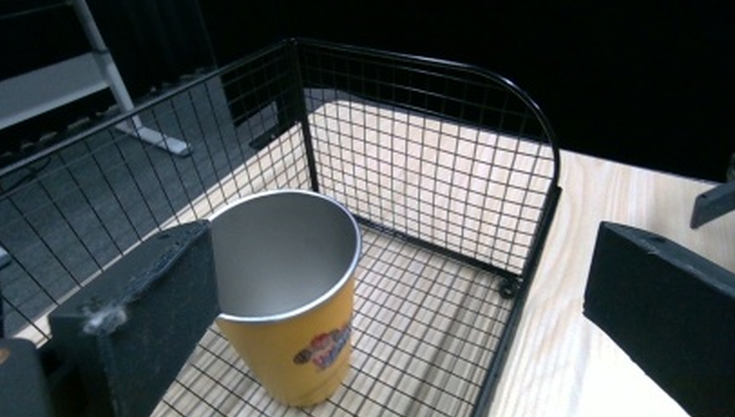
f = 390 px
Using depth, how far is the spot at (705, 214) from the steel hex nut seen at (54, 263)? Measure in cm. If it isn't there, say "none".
none
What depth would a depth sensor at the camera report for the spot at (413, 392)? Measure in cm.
25.2 cm
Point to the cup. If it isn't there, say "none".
(294, 290)
